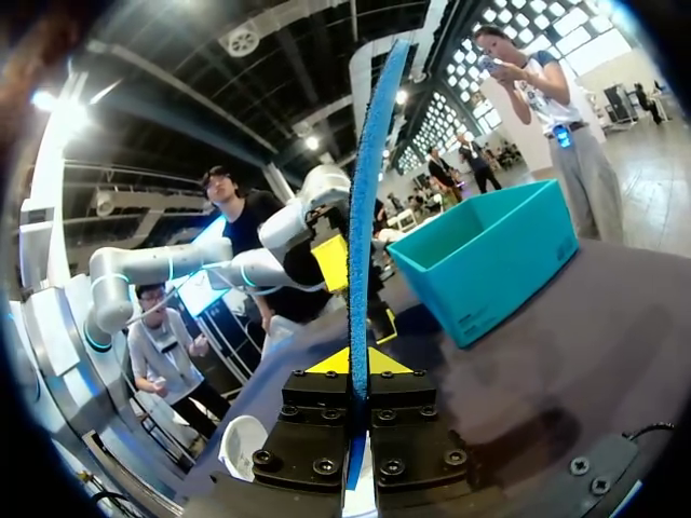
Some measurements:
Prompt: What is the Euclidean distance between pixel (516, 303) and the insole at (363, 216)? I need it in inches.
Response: 13.0 in

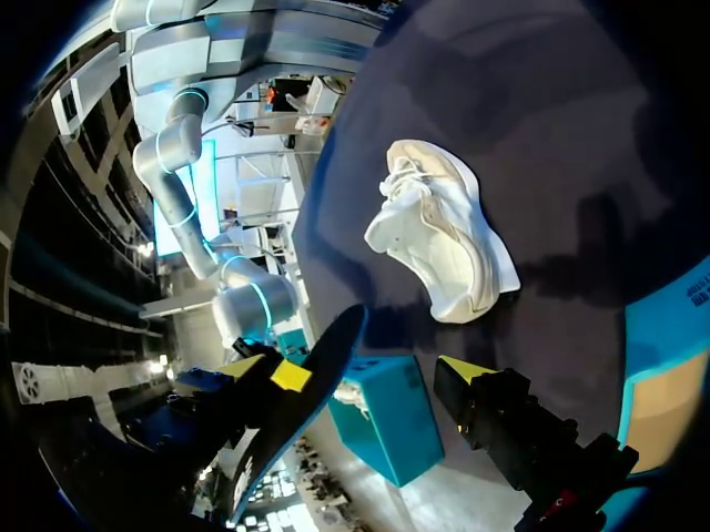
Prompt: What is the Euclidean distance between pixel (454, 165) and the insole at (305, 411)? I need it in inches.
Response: 12.8 in

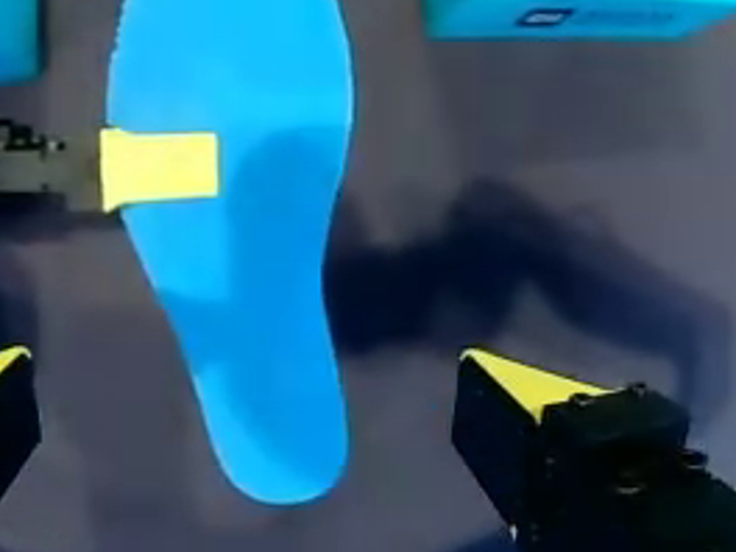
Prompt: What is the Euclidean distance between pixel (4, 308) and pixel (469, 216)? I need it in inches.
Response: 19.5 in

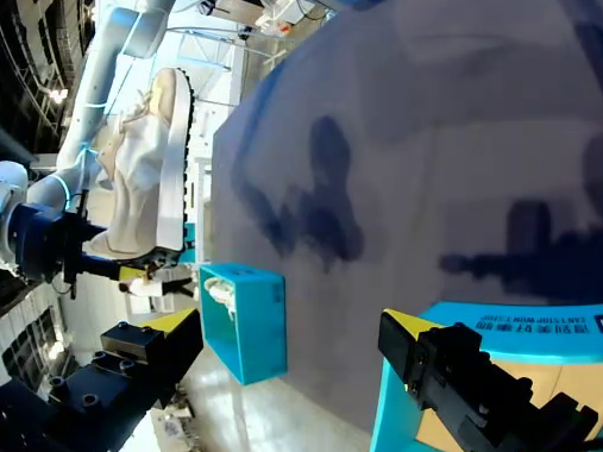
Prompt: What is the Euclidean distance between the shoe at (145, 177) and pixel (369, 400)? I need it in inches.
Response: 21.1 in

